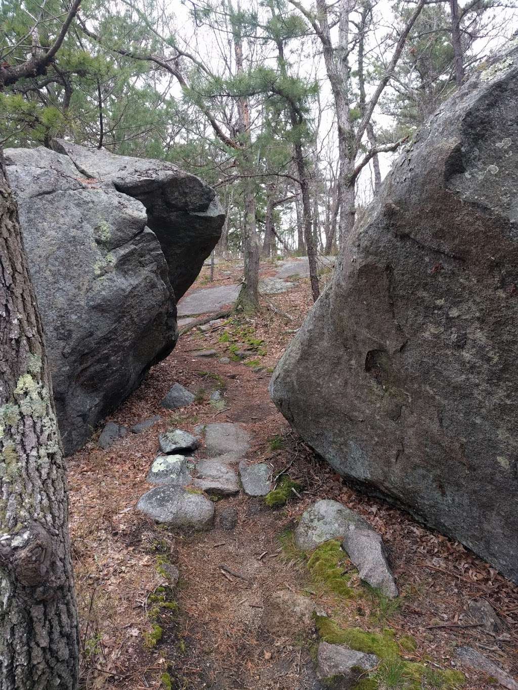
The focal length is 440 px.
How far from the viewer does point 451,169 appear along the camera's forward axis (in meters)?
2.96

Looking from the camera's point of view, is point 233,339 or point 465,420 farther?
point 233,339

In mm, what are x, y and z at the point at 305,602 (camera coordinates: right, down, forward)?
(357, 1968, 3383)

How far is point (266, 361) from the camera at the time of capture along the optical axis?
8.80m

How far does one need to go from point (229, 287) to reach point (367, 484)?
12.0 metres

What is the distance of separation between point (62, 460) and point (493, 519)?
310 centimetres

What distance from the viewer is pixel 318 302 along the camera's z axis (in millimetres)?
4461

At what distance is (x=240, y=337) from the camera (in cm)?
1024

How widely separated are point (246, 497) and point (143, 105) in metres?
7.66

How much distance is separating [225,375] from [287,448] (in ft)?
9.91

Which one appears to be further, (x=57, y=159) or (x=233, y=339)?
(x=233, y=339)

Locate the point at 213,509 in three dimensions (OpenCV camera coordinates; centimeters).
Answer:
(-46, 167, 449)

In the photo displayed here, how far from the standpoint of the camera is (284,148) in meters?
9.09

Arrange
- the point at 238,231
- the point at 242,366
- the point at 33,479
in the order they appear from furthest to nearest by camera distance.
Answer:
the point at 238,231 > the point at 242,366 > the point at 33,479

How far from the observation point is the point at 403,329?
363 centimetres

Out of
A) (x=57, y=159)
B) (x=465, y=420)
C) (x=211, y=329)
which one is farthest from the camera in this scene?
(x=211, y=329)

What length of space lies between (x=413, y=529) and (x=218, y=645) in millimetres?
1963

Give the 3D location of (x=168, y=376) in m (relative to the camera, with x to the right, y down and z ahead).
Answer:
(-1.59, 0.55, 7.82)

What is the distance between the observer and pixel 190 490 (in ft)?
15.3

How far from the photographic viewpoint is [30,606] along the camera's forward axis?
6.81 ft

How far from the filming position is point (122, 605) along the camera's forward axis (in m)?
3.22

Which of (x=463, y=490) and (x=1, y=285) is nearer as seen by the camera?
(x=1, y=285)

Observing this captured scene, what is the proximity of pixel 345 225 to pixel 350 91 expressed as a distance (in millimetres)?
6503
